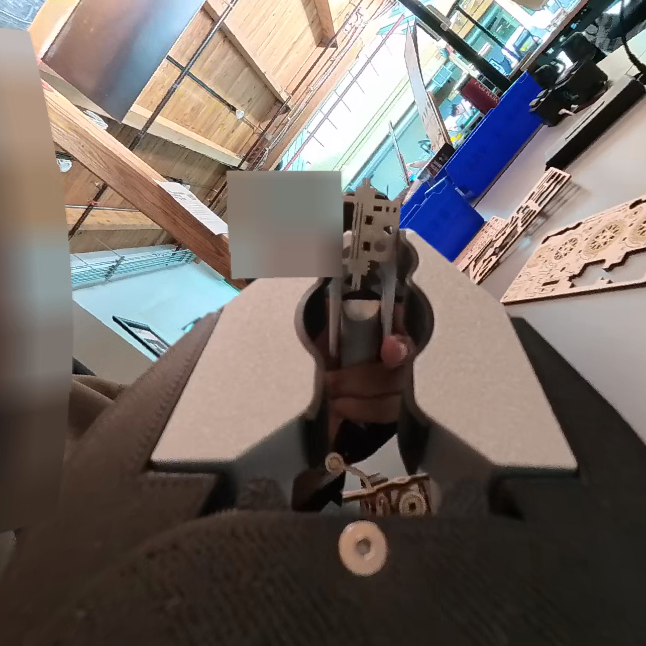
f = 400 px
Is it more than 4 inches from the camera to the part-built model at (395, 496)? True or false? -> True.
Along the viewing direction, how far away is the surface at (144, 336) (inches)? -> About 42.8 inches.
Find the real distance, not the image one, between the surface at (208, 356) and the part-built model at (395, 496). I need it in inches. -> About 6.3 inches.
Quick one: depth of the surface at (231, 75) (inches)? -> About 184.9 inches.
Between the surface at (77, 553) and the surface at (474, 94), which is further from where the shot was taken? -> The surface at (474, 94).
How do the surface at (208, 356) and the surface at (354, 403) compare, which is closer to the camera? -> The surface at (208, 356).
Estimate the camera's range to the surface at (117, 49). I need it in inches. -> About 85.9 inches.
